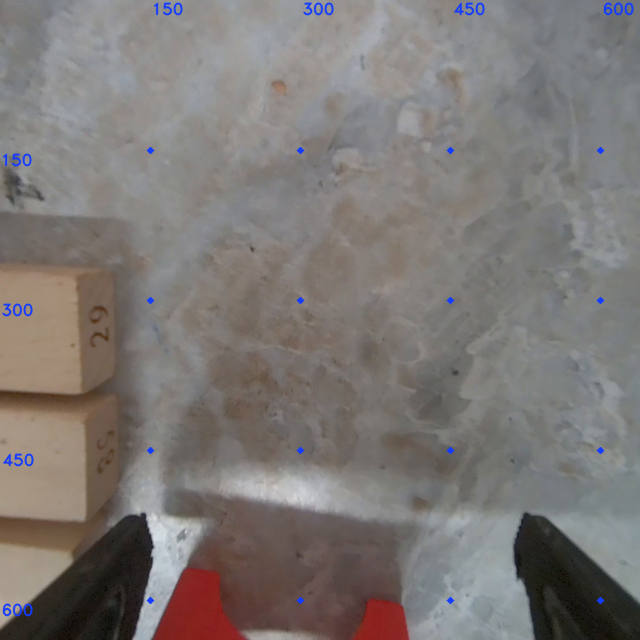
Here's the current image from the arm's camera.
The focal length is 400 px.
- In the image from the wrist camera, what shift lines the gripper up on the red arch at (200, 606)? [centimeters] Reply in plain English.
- Move the gripper 3.1 cm left and 1.8 cm down.
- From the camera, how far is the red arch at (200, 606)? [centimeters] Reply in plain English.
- Around 9.8 cm.
